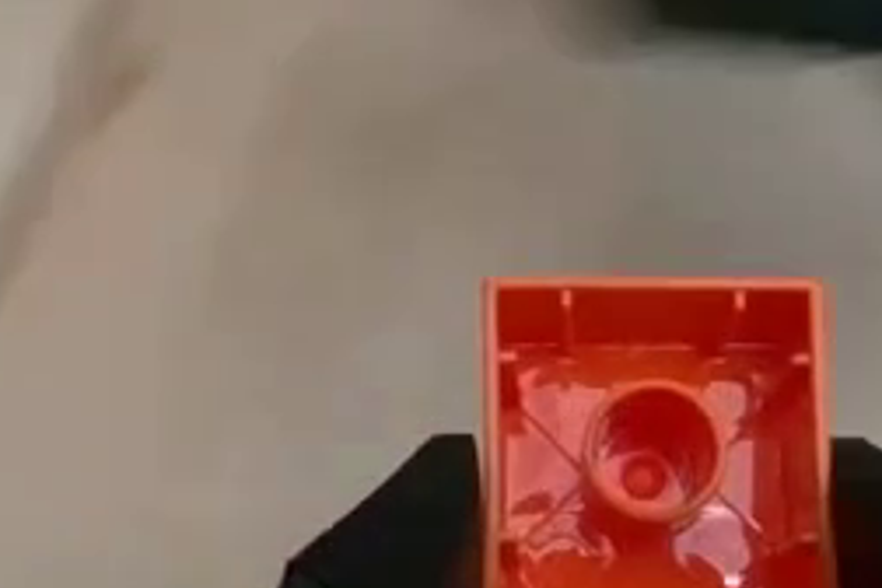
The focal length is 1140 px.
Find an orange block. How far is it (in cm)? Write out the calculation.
Pixel: (652, 372)
Edges: (488, 456), (827, 456)
Span in the image = 827 − 488 = 339 px
Actual span ≈ 3.1 cm
Depth = focal length × actual span / span in the image = 1140 × 3.1 / 339 = 10.4 cm
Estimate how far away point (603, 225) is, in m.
0.273
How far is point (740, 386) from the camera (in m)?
0.106
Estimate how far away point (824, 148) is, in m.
0.282
